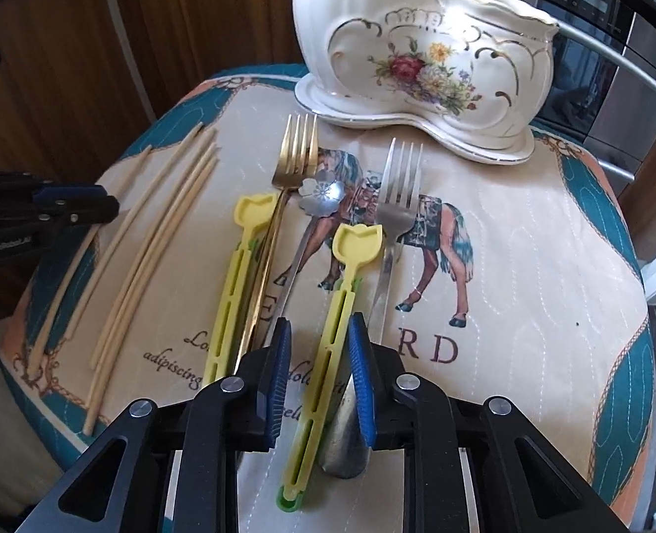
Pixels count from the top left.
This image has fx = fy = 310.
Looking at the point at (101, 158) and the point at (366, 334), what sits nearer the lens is the point at (366, 334).
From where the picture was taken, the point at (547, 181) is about 7.1 inches away.
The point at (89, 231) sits 6.5 inches from the camera.
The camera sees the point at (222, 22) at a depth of 13.3 inches.
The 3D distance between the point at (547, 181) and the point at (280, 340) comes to 8.5 inches.
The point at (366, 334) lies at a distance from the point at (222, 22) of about 19.3 inches.
